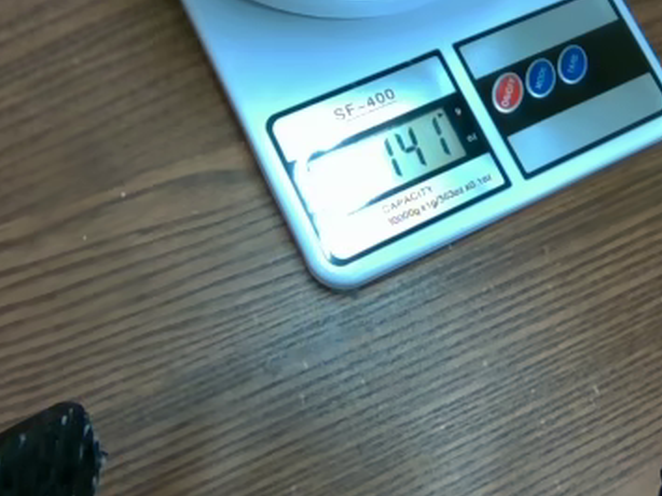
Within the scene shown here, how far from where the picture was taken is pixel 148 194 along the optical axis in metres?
0.220

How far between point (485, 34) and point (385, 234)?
8.4 cm

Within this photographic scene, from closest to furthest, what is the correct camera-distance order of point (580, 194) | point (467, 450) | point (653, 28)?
point (467, 450)
point (580, 194)
point (653, 28)

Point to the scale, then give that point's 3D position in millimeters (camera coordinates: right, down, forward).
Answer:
(411,151), at (28, -33, 205)

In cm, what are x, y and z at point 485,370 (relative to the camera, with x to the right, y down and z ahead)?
(5.2, 4.1, 20.1)

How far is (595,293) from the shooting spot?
208 mm

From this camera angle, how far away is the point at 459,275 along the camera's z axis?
211mm

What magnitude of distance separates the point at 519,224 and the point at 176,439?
0.447 ft

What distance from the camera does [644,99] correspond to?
8.34 inches

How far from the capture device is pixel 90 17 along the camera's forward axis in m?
0.241

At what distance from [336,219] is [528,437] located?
0.313 ft

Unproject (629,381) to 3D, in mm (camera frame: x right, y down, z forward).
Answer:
(102, 46, 199)

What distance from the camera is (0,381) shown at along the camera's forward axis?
0.664 ft

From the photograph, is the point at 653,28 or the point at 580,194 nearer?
the point at 580,194

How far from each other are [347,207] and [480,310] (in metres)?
0.058

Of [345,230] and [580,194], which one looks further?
[580,194]

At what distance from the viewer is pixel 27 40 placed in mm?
238

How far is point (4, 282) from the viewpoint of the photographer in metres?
0.211
